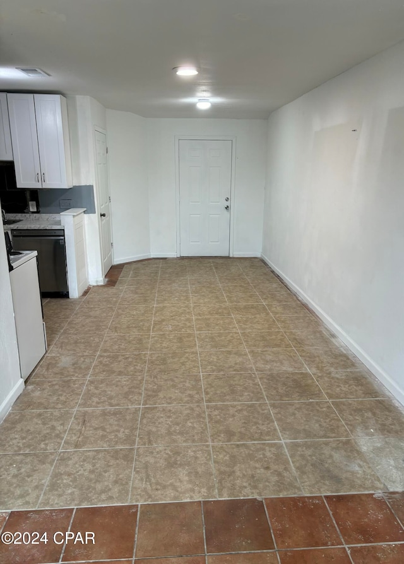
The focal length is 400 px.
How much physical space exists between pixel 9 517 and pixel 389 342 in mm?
2548

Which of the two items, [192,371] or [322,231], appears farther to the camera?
[322,231]

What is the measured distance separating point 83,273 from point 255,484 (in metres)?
3.75

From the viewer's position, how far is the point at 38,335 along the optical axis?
327 cm

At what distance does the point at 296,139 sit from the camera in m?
5.03

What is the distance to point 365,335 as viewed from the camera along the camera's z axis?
323cm

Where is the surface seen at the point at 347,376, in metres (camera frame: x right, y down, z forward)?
(1.12, 0.73, 3.07)

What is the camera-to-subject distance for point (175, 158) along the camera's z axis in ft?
22.0

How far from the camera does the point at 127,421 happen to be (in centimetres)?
255

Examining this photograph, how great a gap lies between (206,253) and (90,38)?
484cm

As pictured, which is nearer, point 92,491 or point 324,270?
point 92,491

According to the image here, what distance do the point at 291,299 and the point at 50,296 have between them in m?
2.95

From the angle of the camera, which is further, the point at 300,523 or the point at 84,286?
the point at 84,286

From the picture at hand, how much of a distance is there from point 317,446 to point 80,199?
165 inches

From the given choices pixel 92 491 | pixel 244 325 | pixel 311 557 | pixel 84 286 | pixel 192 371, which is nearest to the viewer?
pixel 311 557

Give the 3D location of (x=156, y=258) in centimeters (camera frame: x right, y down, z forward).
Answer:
(-80, -40, 700)

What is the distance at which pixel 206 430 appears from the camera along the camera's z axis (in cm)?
246

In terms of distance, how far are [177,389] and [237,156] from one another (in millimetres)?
4890

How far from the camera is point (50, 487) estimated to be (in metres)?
2.02

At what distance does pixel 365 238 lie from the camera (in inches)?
127

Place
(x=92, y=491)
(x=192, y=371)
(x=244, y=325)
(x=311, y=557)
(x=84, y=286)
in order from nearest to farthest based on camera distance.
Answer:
1. (x=311, y=557)
2. (x=92, y=491)
3. (x=192, y=371)
4. (x=244, y=325)
5. (x=84, y=286)

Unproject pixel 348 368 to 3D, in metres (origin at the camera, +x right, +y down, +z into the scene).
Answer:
(1.18, 0.69, 3.21)

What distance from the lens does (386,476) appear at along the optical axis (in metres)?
2.09
